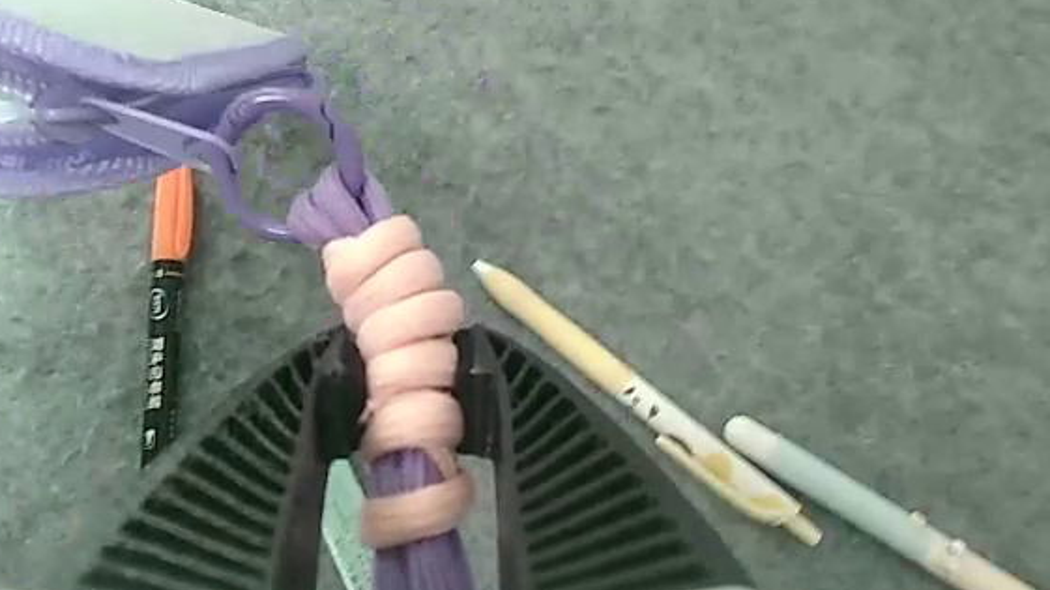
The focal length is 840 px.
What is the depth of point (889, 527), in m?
0.275
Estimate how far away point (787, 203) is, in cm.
32.9
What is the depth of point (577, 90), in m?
0.343
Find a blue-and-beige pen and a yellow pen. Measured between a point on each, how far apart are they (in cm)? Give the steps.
Blue-and-beige pen: at (886, 521), depth ≈ 27.5 cm
Yellow pen: at (682, 437), depth ≈ 28.3 cm
Difference across the image ≈ 6.9 cm
Depth difference = 28.3 − 27.5 = 0.8 cm
Total distance = √(difference across the image² + depth difference²) = √(6.9² + 0.8²) = 6.9 cm
